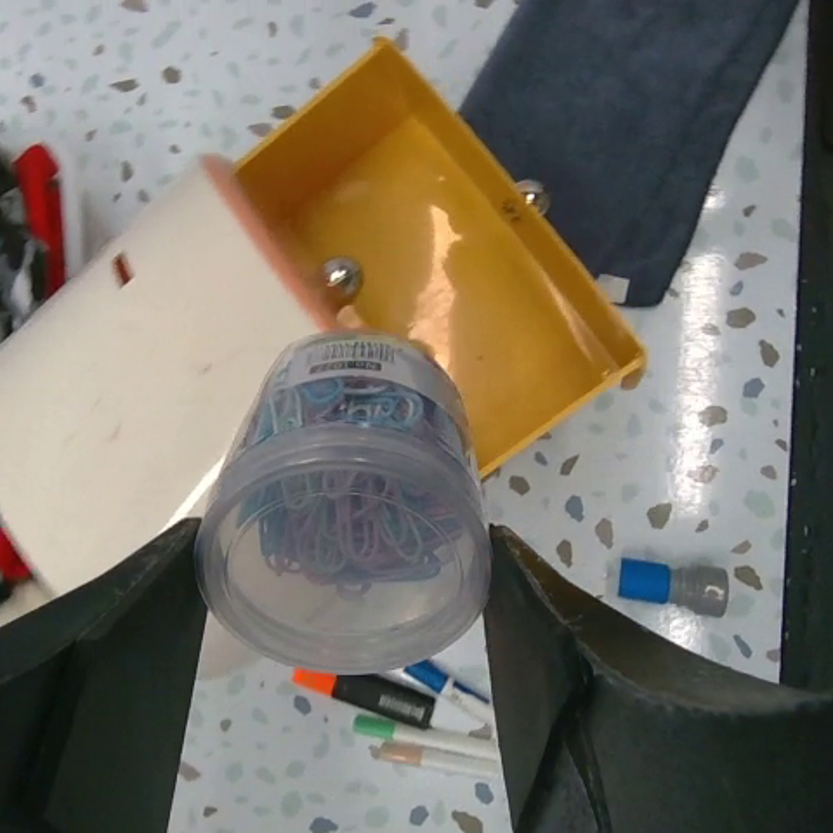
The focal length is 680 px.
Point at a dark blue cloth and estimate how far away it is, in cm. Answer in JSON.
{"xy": [604, 99], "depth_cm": 48.8}
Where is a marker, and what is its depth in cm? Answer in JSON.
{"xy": [380, 695], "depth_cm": 48.6}
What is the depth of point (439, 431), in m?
0.143
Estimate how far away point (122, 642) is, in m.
0.088
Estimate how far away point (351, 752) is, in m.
0.501
